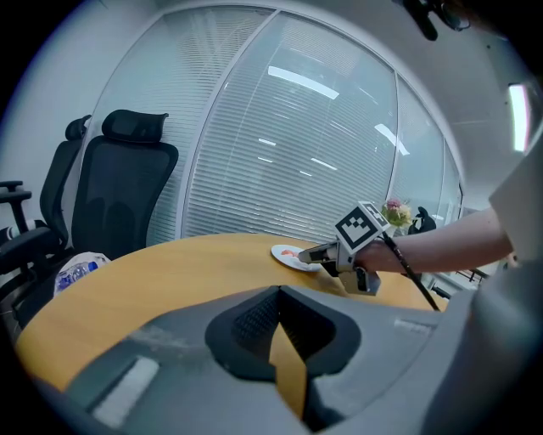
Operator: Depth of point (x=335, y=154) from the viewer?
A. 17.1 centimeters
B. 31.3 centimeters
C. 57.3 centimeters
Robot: C
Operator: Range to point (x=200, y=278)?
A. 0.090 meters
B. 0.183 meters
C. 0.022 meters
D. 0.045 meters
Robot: B
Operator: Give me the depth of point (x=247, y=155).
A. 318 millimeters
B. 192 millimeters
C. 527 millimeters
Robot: C
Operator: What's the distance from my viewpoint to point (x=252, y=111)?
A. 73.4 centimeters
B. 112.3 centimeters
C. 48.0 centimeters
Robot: C
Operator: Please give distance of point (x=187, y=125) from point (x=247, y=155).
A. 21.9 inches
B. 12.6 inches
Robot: B
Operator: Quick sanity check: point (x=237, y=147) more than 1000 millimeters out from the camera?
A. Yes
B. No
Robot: B
